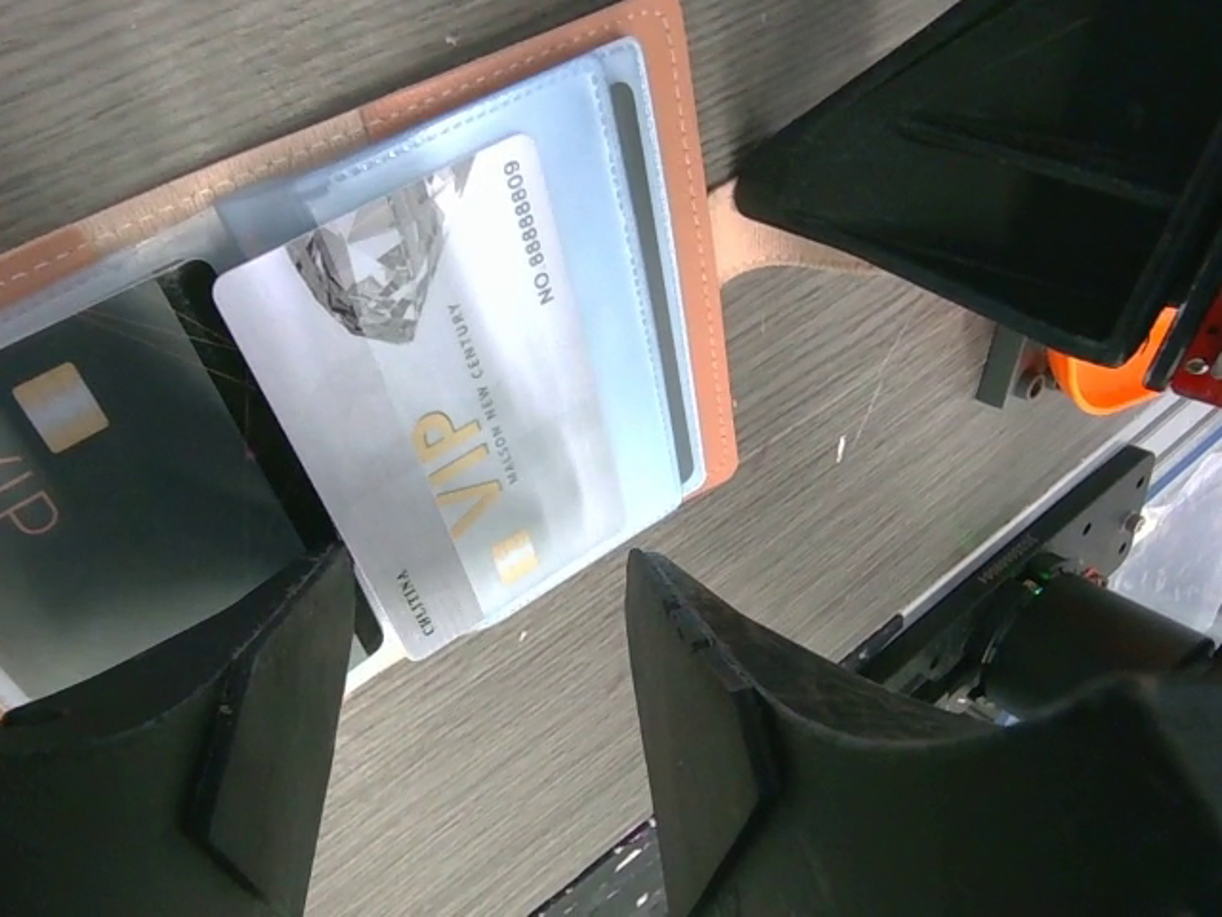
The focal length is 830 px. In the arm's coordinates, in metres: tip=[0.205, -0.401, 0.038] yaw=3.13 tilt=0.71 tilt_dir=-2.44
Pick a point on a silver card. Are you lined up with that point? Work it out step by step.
Silver card: at (455, 421)
Where the gripper would land if lowered straight down: (453, 537)
Offset right in the image ≈ 0.001 m
Offset up in the image ≈ 0.023 m
Image right, in the arm's axes = (cos(yaw), sin(yaw)) = (cos(3.13), sin(3.13)) = (-1.000, 0.012)
Image up, in the arm's axes = (-sin(yaw), cos(yaw)) = (-0.012, -1.000)
Move = offset right × image right + offset up × image up = 0.001 × (-1.000, 0.012) + 0.023 × (-0.012, -1.000) = (-0.001, -0.023) m
Goal = tip + move = (0.205, -0.401) + (-0.001, -0.023) = (0.204, -0.424) m
Distance to move = √((-0.001)² + (-0.023)²) = 0.023 m
Lined up (within 0.02 m)? 0.023 ≥ 0.02, so no
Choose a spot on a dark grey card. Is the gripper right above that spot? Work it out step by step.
Dark grey card: at (54, 497)
Where the gripper would land if lowered straight down: (453, 537)
Offset right in the image ≈ -0.063 m
Offset up in the image ≈ 0.025 m
Image right, in the arm's axes = (cos(yaw), sin(yaw)) = (cos(3.13), sin(3.13)) = (-1.000, 0.012)
Image up, in the arm's axes = (-sin(yaw), cos(yaw)) = (-0.012, -1.000)
Move = offset right × image right + offset up × image up = -0.063 × (-1.000, 0.012) + 0.025 × (-0.012, -1.000) = (0.063, -0.026) m
Goal = tip + move = (0.205, -0.401) + (0.063, -0.026) = (0.268, -0.427) m
Distance to move = √(0.063² + (-0.026)²) = 0.068 m
Lined up (within 0.02 m)? 0.068 ≥ 0.02, so no
